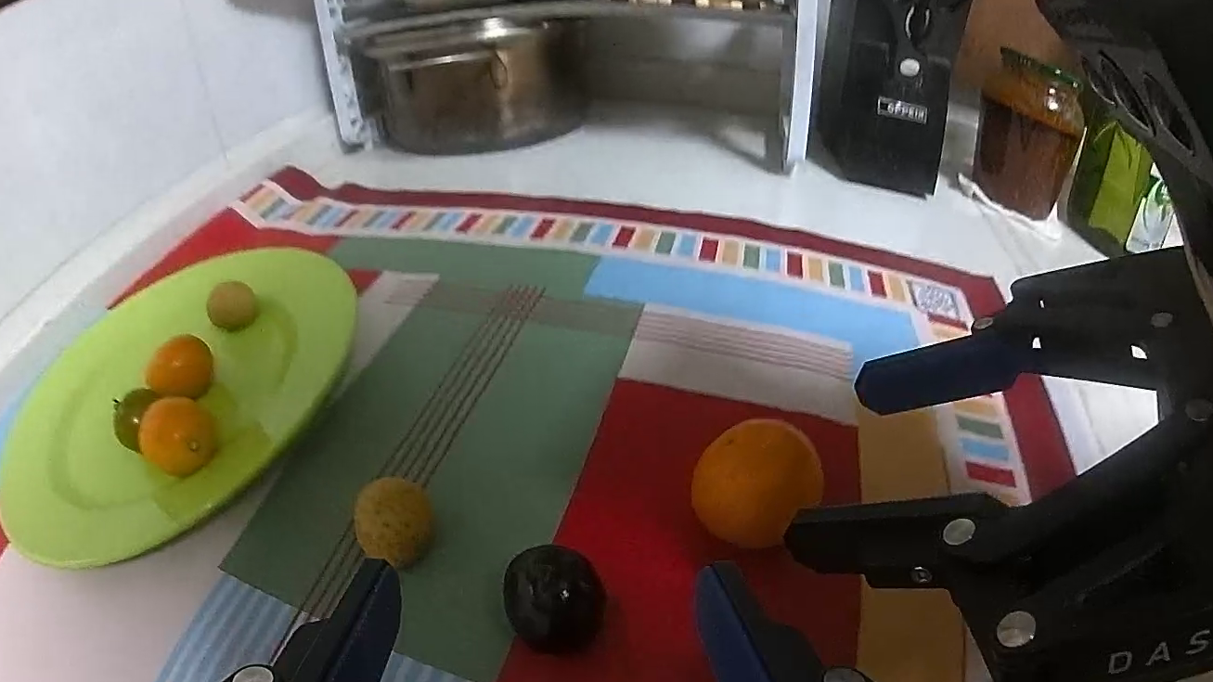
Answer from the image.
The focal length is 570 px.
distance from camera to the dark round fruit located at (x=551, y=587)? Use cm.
14.2
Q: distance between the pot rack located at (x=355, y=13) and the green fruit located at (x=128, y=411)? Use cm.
40.9
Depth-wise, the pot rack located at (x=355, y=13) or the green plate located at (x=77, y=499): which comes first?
green plate
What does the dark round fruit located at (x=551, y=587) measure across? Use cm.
2.7
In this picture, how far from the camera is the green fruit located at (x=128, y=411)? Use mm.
200
